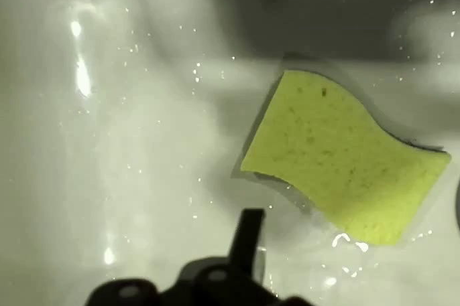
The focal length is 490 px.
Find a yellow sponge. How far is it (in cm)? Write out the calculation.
Position in the image: (321, 146)
Edge pixels: (265, 112), (419, 205)
Span in the image = sqrt((419 - 265)^2 + (205 - 112)^2) = 180 px
True span ≈ 11.8 cm
Depth = focal length * true span / span in the image = 490 * 11.8 / 180 = 32.1 cm
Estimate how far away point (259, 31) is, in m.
0.30
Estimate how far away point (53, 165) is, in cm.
32.4
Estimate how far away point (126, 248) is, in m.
0.35
